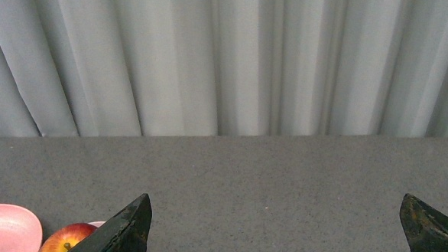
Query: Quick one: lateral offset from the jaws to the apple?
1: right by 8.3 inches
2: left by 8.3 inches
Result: 2
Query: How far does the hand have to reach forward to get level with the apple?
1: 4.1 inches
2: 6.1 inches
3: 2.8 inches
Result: 2
